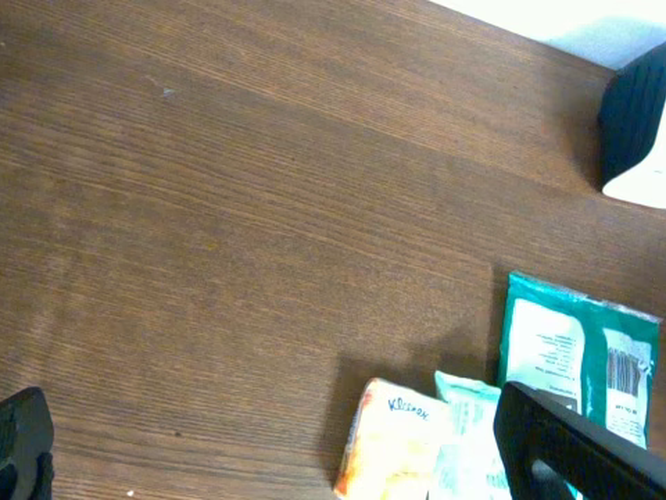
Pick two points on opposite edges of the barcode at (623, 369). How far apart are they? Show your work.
Actual size ≈ 2.7 cm
Edge pixels: (620, 389), (626, 355)
Size in pixels = √((626 - 620)² + (389 - 355)²) = 35 px
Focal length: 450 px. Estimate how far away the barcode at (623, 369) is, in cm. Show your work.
Distance = focal length · actual size / size in pixels = 450 · 2.7 / 35 = 34.7 cm
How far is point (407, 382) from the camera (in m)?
0.319
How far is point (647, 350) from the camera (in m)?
0.353
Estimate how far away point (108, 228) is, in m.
0.296
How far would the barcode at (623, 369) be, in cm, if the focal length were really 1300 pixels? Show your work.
Distance = focal length · actual size / size in pixels = 1300 · 2.7 / 35 = 100.3 cm
